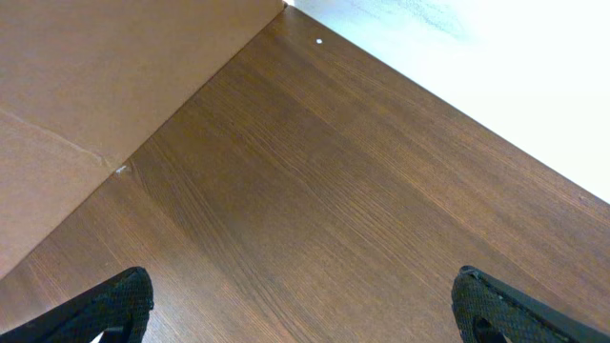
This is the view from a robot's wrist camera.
the point at x=495, y=223 depth (from camera) (centimetres)	43
the point at x=23, y=204 range from camera (centimetres)	43
viewer distance to the point at x=440, y=243 (centimetres)	43
range the point at x=86, y=272 to the point at x=459, y=168 (centimetres)	59
depth of the point at x=86, y=272 (centimetres)	47
lens-to-point at x=50, y=191 distance (centimetres)	45
